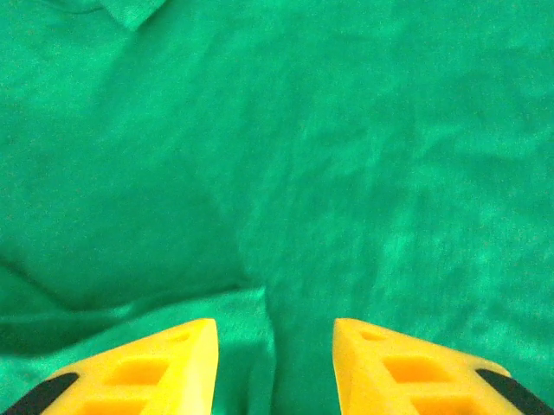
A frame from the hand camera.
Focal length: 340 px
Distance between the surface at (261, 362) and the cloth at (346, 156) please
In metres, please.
approximately 0.10 metres
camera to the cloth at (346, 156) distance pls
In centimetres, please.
approximately 15 centimetres
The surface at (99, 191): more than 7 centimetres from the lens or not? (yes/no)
yes
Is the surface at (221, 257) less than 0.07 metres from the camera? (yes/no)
no
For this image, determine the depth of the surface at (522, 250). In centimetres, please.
approximately 14 centimetres
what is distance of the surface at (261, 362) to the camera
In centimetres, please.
approximately 15 centimetres
